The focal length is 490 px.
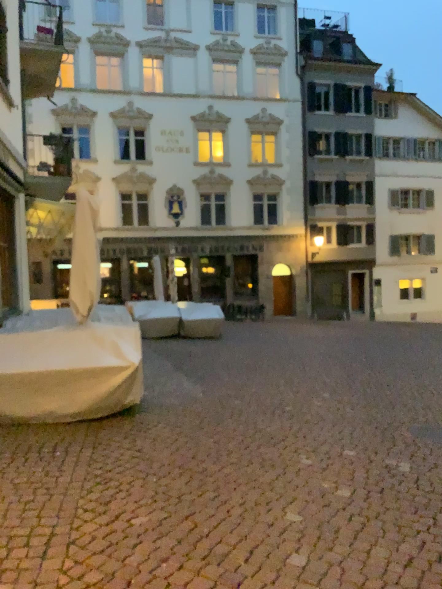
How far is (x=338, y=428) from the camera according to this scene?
4895 mm

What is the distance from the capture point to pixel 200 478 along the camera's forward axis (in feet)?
11.6

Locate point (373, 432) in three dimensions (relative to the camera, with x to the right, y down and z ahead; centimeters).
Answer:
(148, 140, 478)

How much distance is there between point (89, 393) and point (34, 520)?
6.47 ft

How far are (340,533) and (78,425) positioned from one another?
2814 millimetres

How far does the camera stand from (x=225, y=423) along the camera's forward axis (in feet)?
16.1

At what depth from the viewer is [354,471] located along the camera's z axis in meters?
3.76

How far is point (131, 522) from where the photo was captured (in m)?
2.86

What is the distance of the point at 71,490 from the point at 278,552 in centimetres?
149

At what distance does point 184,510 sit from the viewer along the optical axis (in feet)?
9.88

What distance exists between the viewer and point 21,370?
187 inches

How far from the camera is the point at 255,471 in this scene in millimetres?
3699

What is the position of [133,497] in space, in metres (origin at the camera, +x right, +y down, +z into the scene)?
(-0.56, 1.35, 3.20)

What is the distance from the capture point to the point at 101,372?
496cm

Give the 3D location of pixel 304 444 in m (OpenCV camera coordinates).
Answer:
(0.74, 1.39, 4.39)
